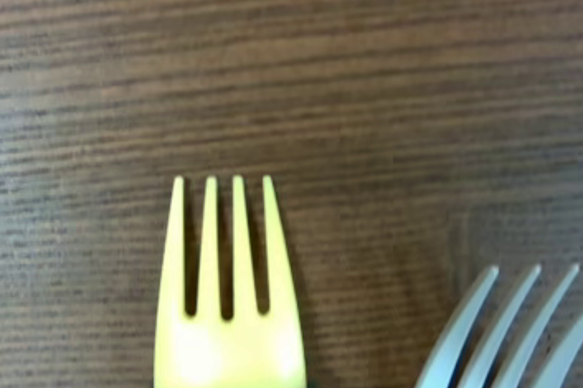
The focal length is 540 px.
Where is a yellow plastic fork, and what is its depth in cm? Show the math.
Pixel: (228, 364)
Opposite edges: (156, 349), (303, 349)
Size in the image = 303 − 156 = 147 px
Real size ≈ 2.5 cm
Depth = focal length × real size / size in the image = 540 × 2.5 / 147 = 9.2 cm
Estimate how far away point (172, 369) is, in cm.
9.1
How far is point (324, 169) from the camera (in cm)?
9.9
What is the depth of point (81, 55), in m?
0.10
